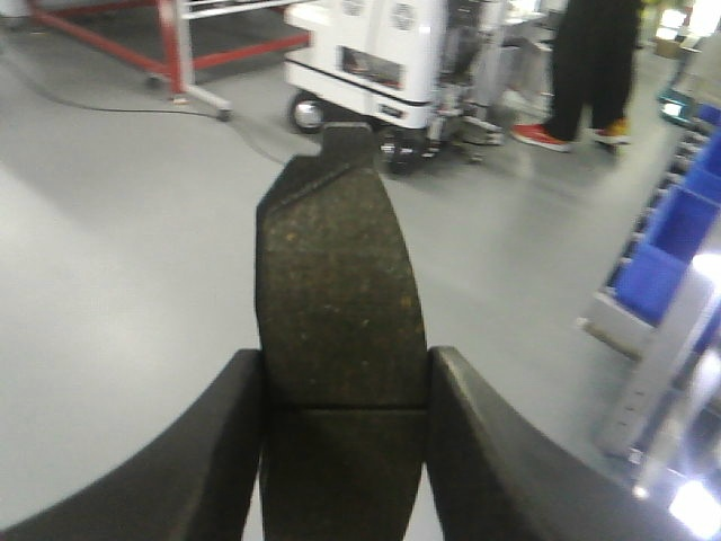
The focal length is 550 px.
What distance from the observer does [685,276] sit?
1024 millimetres

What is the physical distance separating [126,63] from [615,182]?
258.6 cm

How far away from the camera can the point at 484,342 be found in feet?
5.27

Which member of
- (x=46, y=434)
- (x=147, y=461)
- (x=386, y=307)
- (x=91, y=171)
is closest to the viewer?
(x=147, y=461)

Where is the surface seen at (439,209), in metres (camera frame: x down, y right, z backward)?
(-0.151, 0.363, -2.185)

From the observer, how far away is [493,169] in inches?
98.07

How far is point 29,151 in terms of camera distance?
221.2 cm

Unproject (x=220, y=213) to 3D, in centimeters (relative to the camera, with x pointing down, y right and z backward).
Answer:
(-12.1, -45.7, -198.6)

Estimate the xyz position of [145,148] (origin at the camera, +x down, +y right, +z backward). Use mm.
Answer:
(-416, -846, -2332)

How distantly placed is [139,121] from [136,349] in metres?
1.43

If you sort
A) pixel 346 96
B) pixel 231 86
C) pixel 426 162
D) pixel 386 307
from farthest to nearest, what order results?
pixel 231 86, pixel 426 162, pixel 346 96, pixel 386 307

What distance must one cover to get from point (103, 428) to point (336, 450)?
4.267ft

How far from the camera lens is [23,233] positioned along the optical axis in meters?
1.78

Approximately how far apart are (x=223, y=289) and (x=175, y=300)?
142mm

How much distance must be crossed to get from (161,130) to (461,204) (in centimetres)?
135.2

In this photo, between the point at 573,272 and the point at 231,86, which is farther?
the point at 231,86

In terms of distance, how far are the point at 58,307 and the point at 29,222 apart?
1.507 feet

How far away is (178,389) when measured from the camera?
134.3cm

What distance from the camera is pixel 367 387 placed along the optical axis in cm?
11.1

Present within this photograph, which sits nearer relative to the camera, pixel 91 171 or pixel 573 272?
pixel 573 272

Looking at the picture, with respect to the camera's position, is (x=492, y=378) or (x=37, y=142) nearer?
(x=492, y=378)

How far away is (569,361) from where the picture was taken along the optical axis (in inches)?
61.98

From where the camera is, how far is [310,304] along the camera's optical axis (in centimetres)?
11.0
